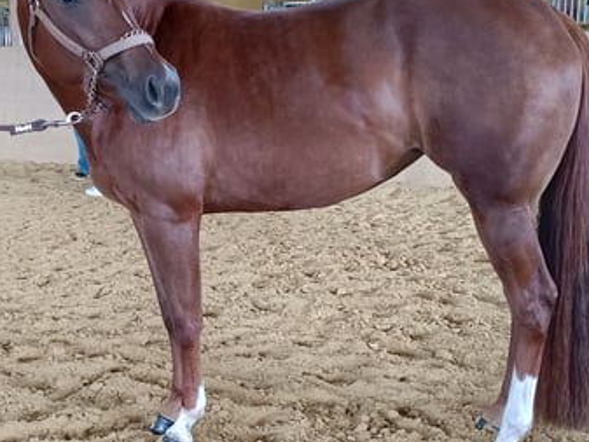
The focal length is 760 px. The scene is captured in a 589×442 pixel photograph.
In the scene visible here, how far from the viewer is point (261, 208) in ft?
7.61

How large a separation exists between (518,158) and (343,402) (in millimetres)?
925

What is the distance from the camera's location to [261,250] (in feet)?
13.9

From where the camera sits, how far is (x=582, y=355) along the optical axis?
2123 millimetres

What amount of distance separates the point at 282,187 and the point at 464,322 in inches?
48.6

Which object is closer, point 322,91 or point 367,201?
point 322,91

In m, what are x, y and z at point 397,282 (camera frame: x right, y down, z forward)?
(0.48, 0.29, 3.60)

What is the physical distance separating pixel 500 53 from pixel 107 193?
1.19 metres

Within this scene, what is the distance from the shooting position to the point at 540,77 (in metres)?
1.98

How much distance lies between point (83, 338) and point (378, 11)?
1.68 meters

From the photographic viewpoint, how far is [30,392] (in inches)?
96.6

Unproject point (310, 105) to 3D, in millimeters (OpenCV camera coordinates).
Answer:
(43, -326, 2137)

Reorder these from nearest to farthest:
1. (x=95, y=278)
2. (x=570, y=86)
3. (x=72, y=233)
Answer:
(x=570, y=86) < (x=95, y=278) < (x=72, y=233)

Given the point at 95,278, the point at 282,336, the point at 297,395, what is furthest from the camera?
the point at 95,278

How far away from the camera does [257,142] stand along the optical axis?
7.10 feet

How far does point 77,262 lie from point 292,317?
1.38 metres

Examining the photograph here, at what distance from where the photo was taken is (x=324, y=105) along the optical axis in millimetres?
2132

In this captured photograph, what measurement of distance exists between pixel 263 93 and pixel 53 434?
115cm

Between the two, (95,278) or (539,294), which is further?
(95,278)

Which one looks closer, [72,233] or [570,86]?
[570,86]

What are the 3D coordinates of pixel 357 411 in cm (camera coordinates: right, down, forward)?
(19, 57, 231)

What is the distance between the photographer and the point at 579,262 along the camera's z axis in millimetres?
2118

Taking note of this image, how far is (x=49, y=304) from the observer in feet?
10.9
